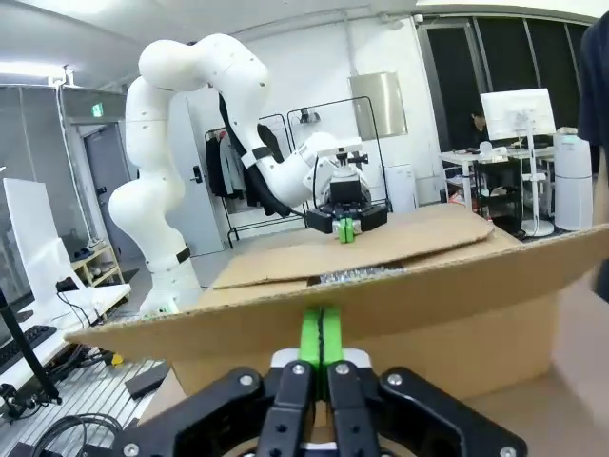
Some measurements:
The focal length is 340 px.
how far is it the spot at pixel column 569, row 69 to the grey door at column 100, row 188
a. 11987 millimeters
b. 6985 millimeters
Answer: b
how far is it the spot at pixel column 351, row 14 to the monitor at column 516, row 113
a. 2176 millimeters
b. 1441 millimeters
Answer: a
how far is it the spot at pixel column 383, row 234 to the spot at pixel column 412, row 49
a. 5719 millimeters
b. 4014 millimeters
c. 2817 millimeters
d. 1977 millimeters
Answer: b
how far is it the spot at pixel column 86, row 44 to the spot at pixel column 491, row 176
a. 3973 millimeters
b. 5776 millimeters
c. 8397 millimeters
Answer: a
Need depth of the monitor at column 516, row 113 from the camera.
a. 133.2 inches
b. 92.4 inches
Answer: b
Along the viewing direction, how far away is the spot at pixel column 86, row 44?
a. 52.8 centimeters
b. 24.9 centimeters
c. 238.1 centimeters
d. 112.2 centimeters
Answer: c
